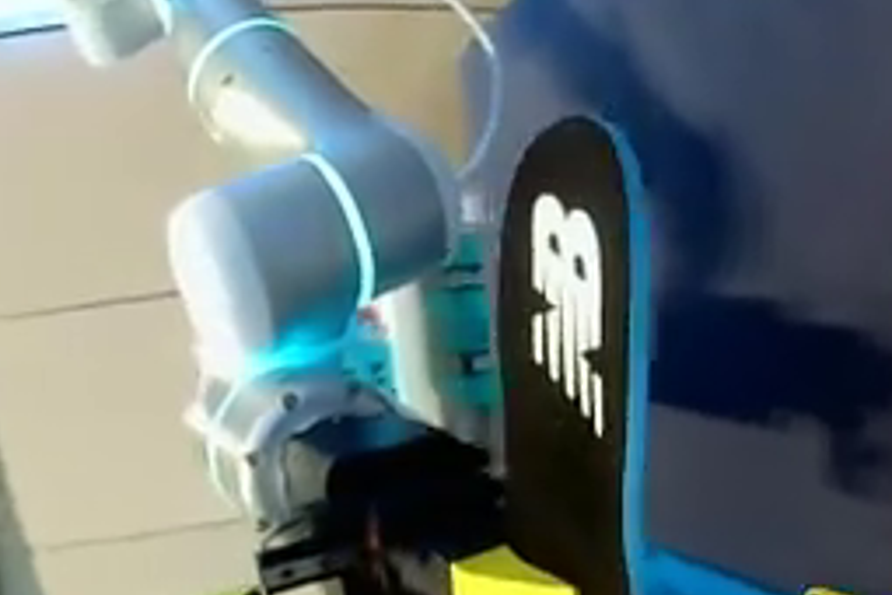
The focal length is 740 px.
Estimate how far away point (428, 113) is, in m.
2.158
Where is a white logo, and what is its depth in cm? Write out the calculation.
Pixel: (564, 243)
Edges: (564, 207), (569, 396)
Apparent size = √((569 - 564)² + (396 - 207)²) = 189 px
Physical size ≈ 4.8 cm
Depth = focal length × physical size / apparent size = 740 × 4.8 / 189 = 18.8 cm
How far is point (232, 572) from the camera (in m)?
2.174
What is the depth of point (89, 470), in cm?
191.8
